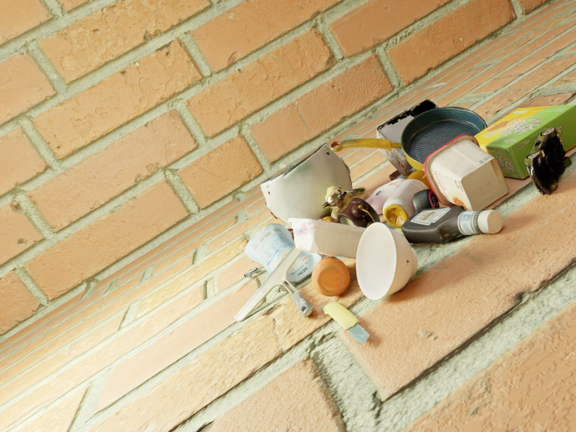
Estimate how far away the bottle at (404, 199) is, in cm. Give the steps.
Edges: (426, 177), (386, 222)
True span ≈ 12.4 cm
Apparent span = √((426 - 386)² + (222 - 177)²) = 60 px
Focal length ≈ 550 px
Depth = focal length · true span / apparent span = 550 · 12.4 / 60 = 113.7 cm
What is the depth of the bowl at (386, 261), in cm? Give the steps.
Edges: (379, 222), (379, 299)
True span ≈ 11.9 cm
Apparent span = 299 - 222 = 77 px
Depth = focal length · true span / apparent span = 550 · 11.9 / 77 = 85.0 cm
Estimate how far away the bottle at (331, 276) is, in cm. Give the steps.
Edges: (330, 256), (330, 296)
True span ≈ 7.2 cm
Apparent span = 296 - 256 = 40 px
Depth = focal length · true span / apparent span = 550 · 7.2 / 40 = 99.0 cm
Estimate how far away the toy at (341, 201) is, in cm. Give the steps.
Edges: (331, 219), (363, 187)
True span ≈ 10.1 cm
Apparent span = √((363 - 331)² + (219 - 187)²) = 45 px
Depth = focal length · true span / apparent span = 550 · 10.1 / 45 = 123.4 cm
